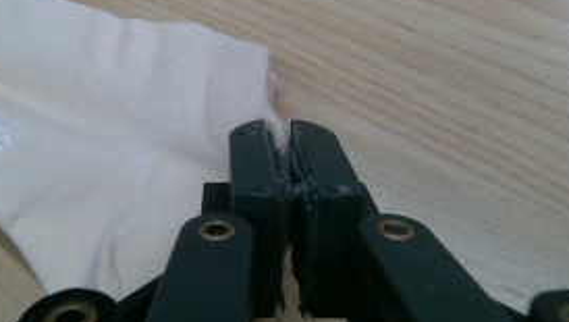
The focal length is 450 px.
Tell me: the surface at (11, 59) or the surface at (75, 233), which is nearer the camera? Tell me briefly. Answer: Going with the surface at (75, 233).
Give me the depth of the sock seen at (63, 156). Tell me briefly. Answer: Roughly 118 mm.
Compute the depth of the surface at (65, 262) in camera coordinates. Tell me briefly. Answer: About 99 mm from the camera.
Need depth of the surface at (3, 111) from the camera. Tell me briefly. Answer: Roughly 132 mm from the viewpoint.
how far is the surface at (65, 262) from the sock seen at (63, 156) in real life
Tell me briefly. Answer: About 33 mm.
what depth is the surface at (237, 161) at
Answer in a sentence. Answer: The camera is 86 mm from the surface at (237, 161).
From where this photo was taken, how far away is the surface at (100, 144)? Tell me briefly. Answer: Approximately 121 mm.
